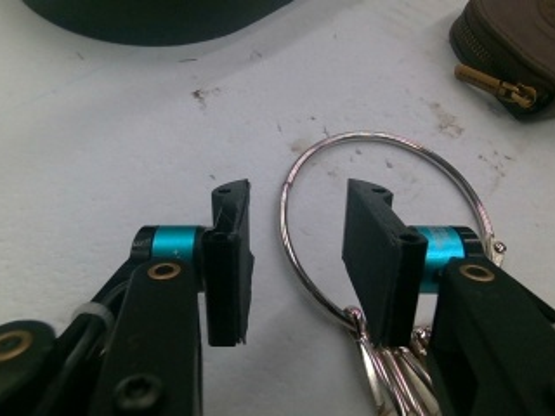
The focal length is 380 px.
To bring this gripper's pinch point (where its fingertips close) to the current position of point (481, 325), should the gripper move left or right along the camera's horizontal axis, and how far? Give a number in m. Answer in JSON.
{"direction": "right", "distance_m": 0.025}

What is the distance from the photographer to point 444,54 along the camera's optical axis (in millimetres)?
209

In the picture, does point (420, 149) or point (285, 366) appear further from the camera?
point (420, 149)

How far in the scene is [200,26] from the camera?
0.18m

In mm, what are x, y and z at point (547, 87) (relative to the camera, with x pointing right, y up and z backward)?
(121, 54, -172)

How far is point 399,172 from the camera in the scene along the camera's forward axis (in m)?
0.16

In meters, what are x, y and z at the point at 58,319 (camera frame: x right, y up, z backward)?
(-0.068, -0.035, -0.114)

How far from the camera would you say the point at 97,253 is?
0.12m

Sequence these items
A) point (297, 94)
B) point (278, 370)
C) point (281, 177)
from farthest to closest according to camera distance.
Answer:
point (297, 94) > point (281, 177) > point (278, 370)

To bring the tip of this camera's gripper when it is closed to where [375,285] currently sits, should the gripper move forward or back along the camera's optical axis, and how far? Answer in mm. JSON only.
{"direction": "back", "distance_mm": 29}

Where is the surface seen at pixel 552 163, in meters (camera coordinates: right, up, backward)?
(0.129, 0.021, -0.180)

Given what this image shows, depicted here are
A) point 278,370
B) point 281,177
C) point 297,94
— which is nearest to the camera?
point 278,370

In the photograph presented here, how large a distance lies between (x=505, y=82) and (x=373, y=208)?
0.472ft

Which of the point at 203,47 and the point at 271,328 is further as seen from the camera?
the point at 203,47

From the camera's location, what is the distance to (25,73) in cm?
15.8

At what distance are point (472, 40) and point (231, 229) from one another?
182 mm

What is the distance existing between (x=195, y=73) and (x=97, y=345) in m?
0.14

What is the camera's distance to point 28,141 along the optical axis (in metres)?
0.14

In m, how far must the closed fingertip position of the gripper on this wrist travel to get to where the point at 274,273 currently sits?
0.03

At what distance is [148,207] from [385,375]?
0.10 meters

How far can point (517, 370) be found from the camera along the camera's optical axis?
0.05m

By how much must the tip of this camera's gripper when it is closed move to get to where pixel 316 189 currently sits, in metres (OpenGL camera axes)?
(0.010, 0.015, -0.038)

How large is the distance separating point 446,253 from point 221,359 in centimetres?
7.4

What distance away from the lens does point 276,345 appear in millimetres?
120

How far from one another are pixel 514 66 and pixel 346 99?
0.262ft

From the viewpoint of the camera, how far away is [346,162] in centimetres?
16.1

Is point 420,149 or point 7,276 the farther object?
point 420,149
